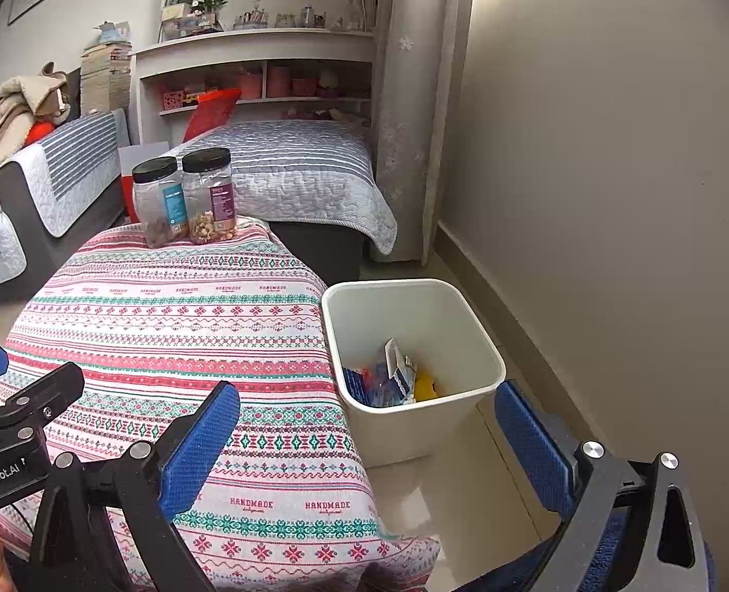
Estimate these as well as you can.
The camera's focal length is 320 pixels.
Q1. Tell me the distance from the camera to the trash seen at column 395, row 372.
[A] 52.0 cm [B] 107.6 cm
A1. [A] 52.0 cm

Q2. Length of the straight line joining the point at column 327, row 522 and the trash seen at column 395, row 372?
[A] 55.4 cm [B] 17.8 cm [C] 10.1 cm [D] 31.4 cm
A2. [D] 31.4 cm

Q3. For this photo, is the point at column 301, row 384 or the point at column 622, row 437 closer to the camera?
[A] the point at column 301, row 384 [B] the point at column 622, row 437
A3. [A] the point at column 301, row 384

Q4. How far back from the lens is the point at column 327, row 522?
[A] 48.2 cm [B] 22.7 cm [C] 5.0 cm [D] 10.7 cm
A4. [B] 22.7 cm

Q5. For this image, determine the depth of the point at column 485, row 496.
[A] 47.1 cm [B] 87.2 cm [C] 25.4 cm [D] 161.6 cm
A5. [A] 47.1 cm

